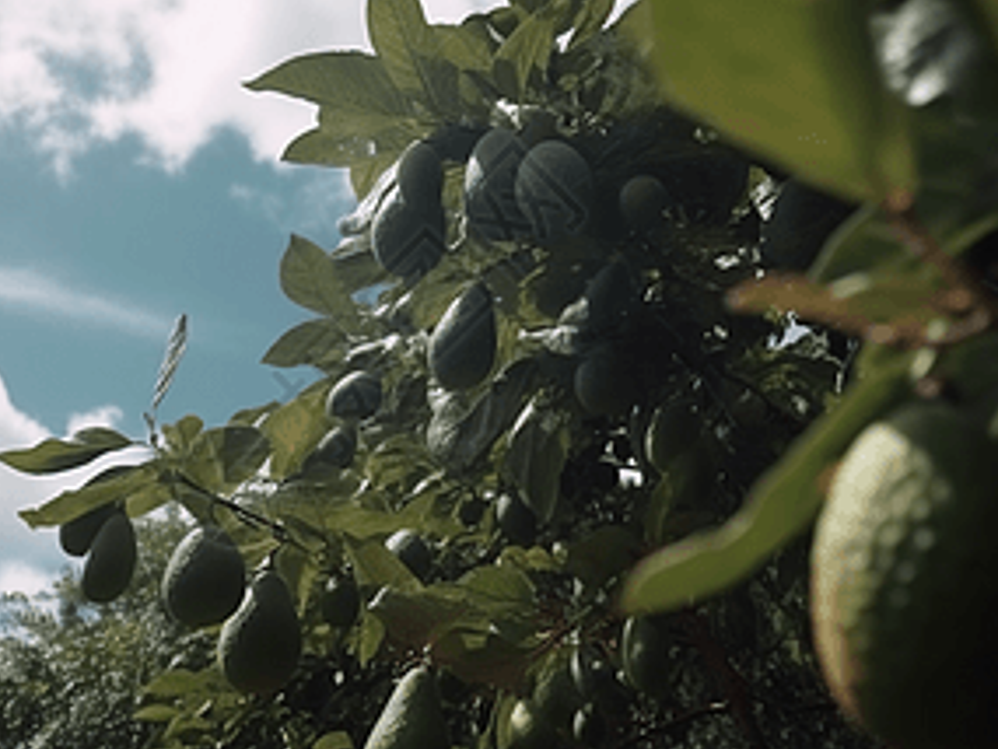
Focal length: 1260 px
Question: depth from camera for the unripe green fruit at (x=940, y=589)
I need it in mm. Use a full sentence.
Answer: From where the picture was taken, the unripe green fruit at (x=940, y=589) is about 354 mm away.

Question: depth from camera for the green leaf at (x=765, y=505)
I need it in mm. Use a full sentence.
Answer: From where the picture was taken, the green leaf at (x=765, y=505) is about 352 mm away.

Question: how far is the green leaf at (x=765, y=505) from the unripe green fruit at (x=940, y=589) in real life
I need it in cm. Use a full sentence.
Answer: The straight-line distance between the unripe green fruit at (x=940, y=589) and the green leaf at (x=765, y=505) is 5.5 cm.

